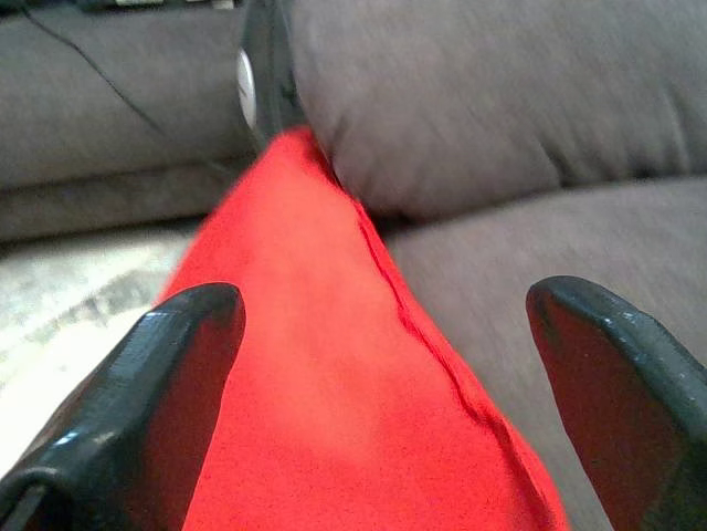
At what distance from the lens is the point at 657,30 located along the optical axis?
1.019 ft

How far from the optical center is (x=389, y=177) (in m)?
0.294

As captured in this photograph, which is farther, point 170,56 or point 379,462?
point 170,56

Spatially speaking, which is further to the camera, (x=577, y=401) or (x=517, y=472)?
(x=517, y=472)

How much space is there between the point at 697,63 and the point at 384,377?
32.3 cm

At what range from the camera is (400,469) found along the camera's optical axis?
14.8 centimetres

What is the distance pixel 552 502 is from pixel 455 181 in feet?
0.673

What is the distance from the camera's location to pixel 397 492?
144 millimetres

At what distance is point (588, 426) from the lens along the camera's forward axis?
0.081 meters

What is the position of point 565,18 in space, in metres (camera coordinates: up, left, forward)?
(0.164, -0.145, 0.302)

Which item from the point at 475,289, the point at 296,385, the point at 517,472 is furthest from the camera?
the point at 475,289

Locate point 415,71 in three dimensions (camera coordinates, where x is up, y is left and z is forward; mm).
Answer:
(120, -41, 284)

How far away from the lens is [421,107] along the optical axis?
0.927 ft

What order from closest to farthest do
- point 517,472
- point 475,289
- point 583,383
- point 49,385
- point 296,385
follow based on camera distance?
point 583,383, point 517,472, point 296,385, point 475,289, point 49,385

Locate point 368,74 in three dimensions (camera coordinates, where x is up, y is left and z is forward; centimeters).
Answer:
(11.9, -1.1, 28.8)

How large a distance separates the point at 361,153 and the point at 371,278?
9.8 centimetres

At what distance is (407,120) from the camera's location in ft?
0.929

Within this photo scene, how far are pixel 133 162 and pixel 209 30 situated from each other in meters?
0.285

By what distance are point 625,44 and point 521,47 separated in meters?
0.077

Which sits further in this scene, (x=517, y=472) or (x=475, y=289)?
(x=475, y=289)

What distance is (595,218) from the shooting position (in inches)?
10.98

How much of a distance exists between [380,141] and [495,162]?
0.254 feet

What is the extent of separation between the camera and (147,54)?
78.8 centimetres
